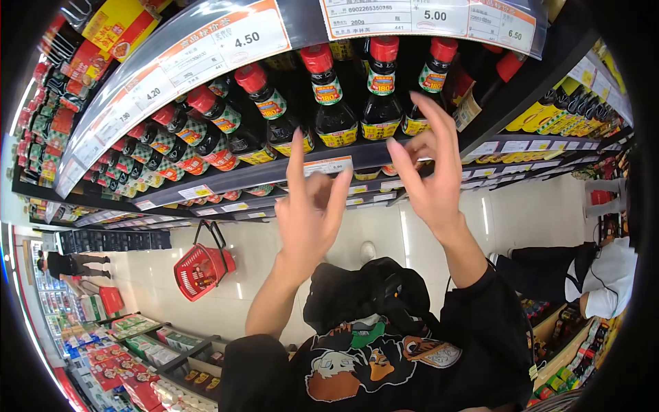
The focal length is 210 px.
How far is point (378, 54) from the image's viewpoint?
179 mm

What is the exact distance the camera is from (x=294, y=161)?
0.726 feet

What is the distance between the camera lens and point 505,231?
1.277 m

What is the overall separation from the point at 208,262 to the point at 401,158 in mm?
1606

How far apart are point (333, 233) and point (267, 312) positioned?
190 mm

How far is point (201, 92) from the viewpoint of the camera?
18.9 centimetres

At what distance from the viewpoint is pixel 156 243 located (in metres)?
1.373

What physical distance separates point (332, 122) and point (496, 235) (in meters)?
1.710

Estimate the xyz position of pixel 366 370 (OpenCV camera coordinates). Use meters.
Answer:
(0.063, 0.241, 0.221)

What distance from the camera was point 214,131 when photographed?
0.307 meters

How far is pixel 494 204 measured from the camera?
1.948m

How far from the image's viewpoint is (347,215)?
1.345 meters

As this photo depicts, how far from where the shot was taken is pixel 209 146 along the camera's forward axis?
1.028ft

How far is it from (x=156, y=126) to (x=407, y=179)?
39.0 cm

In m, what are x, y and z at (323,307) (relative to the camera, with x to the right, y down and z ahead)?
(0.004, 0.283, 0.507)

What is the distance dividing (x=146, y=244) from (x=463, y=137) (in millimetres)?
2016

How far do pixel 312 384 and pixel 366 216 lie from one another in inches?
45.30

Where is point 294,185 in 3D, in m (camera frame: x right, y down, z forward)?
(-0.029, -0.015, 0.222)
